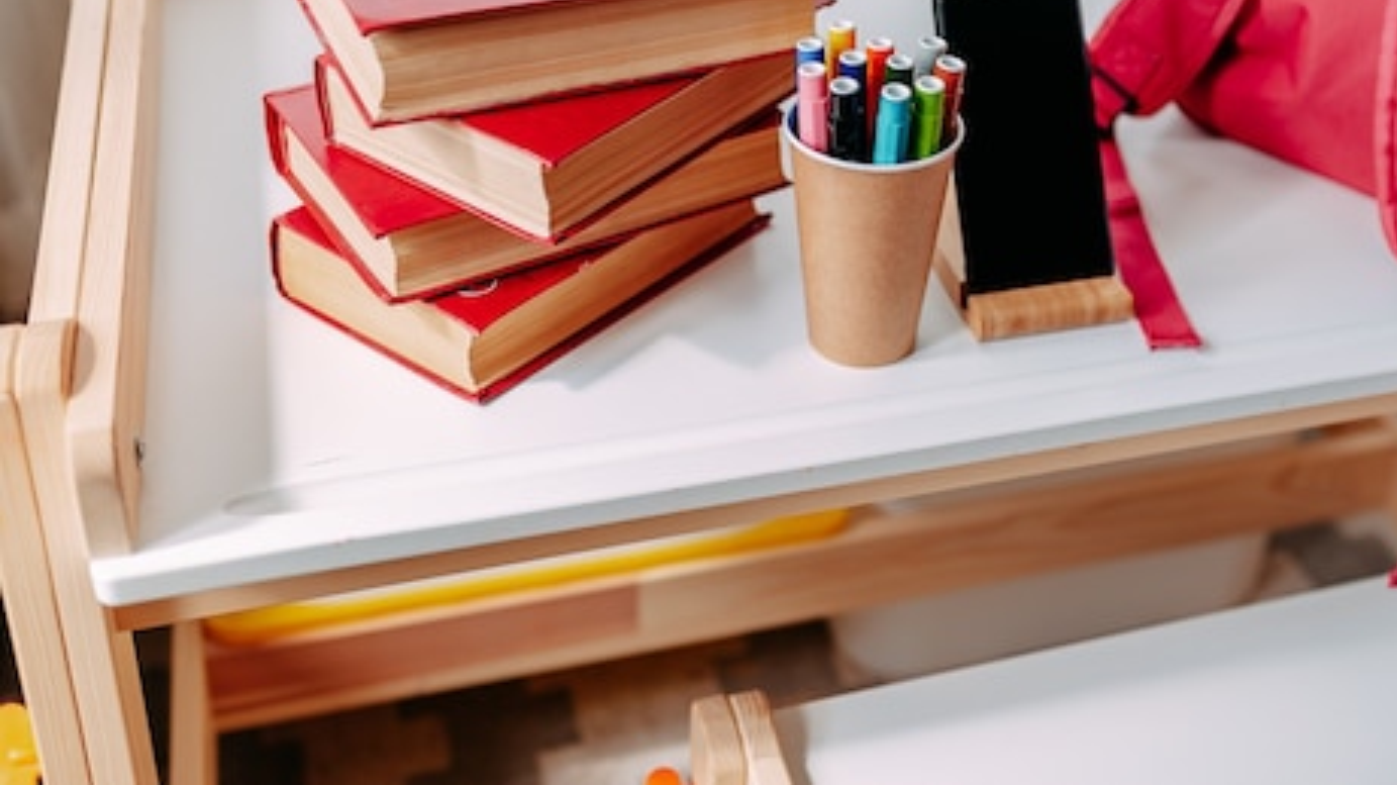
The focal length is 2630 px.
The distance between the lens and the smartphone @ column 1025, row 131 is 1179 mm.
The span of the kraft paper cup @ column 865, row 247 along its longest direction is 86 mm.
